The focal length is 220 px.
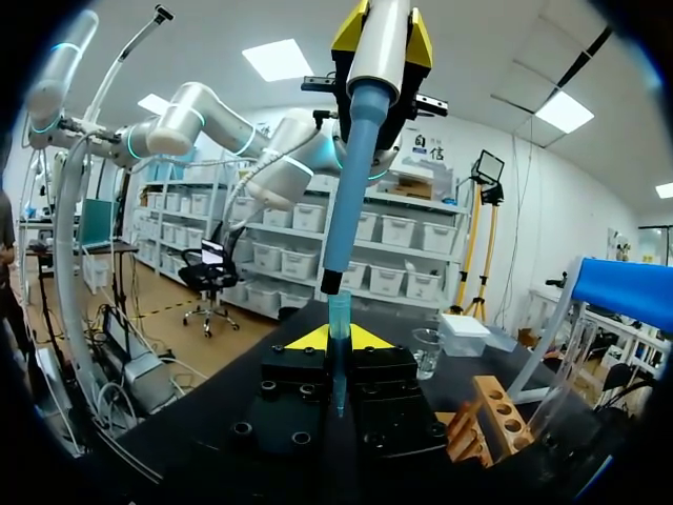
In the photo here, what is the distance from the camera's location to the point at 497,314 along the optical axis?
6.592ft

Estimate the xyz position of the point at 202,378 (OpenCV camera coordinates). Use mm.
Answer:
(-857, 821, 993)

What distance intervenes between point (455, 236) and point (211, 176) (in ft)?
8.641

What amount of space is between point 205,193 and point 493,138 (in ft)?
12.266

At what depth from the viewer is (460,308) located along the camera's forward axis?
156.1cm

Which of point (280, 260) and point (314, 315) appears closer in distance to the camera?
point (314, 315)

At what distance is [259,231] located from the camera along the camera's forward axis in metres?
2.456

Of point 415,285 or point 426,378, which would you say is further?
point 415,285

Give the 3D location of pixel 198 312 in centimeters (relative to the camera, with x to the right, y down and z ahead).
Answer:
(-135.6, 64.0, 172.7)

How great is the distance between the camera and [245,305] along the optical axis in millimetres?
2056

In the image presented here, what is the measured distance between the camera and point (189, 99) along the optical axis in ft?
1.109

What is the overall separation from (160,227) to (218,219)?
1194mm

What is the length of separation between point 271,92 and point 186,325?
2.789m

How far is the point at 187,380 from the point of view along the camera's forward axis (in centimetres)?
91.6

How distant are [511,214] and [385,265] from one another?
163.4cm

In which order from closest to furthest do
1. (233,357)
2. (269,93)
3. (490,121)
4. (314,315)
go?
(314,315), (233,357), (490,121), (269,93)

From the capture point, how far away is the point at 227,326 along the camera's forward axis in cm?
174.8

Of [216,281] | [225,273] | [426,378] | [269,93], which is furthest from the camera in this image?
[269,93]

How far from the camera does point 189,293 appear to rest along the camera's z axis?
2.224 meters

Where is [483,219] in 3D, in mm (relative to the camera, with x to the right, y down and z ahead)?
(1548, -286, 2050)

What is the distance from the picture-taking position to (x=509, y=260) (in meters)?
1.984

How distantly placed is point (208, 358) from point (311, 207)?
149.0 centimetres

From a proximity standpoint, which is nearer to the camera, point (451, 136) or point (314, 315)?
point (314, 315)
